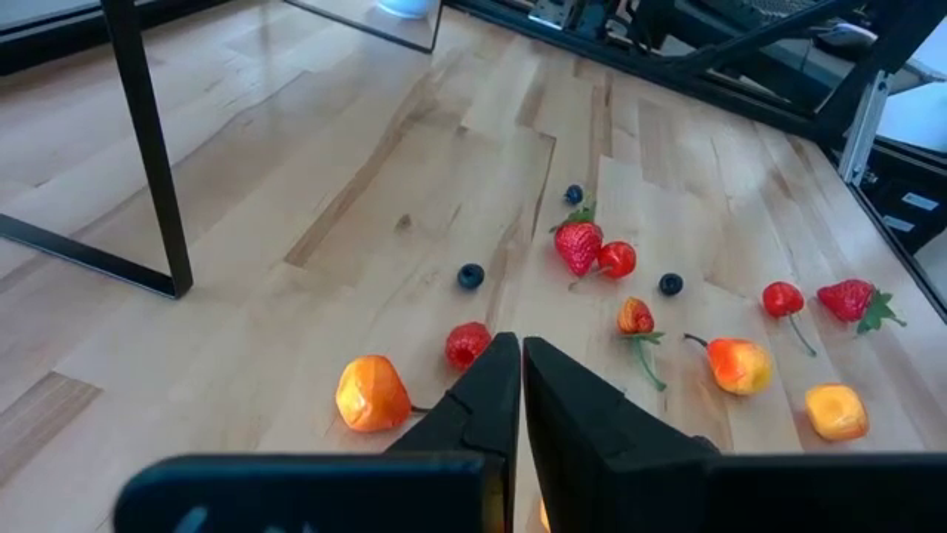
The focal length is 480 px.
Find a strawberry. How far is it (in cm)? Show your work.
Location: (853, 298)
Edge pixels: (855, 278), (866, 330)
Span in pixels = sqrt((866 - 855)^2 + (330 - 278)^2) = 53 px
Physical span: about 4.2 cm
Depth = focal length * physical span / span in pixels = 480 * 4.2 / 53 = 38.0 cm
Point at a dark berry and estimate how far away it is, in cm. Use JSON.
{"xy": [471, 271], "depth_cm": 29.0}
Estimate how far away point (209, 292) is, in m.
0.238
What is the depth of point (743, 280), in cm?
37.6
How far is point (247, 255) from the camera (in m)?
0.261
